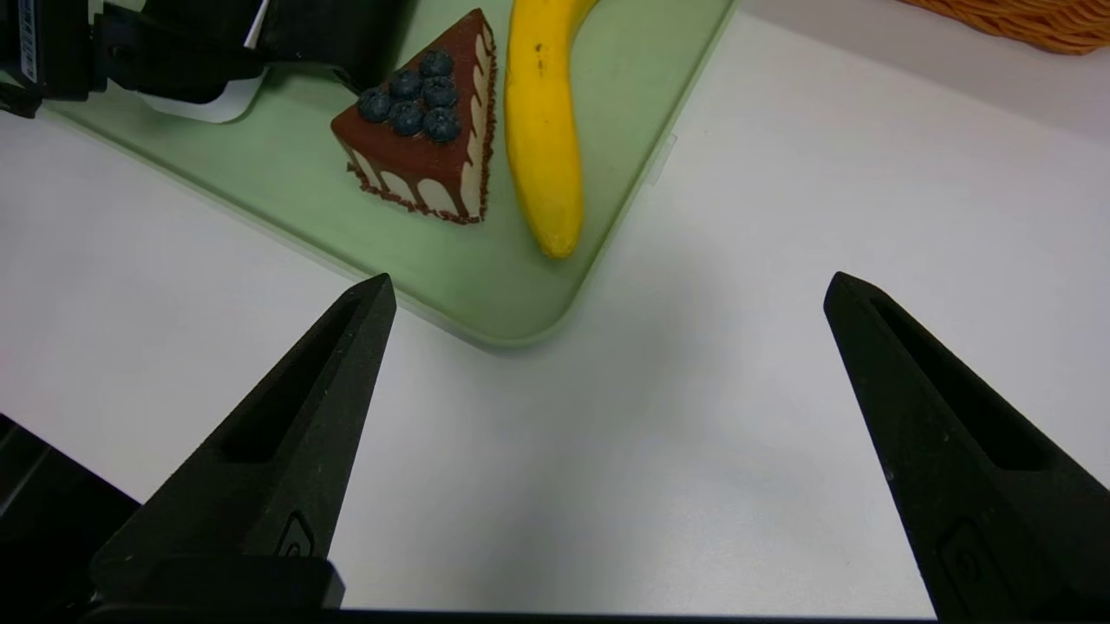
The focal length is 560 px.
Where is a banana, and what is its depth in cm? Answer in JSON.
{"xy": [541, 135], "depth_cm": 25.3}
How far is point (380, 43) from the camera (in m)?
0.29
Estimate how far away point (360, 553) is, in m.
0.25
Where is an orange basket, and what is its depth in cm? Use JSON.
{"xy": [1061, 27], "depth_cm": 27.1}
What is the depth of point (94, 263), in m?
0.29
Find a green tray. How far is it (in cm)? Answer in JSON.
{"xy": [264, 163], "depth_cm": 30.0}
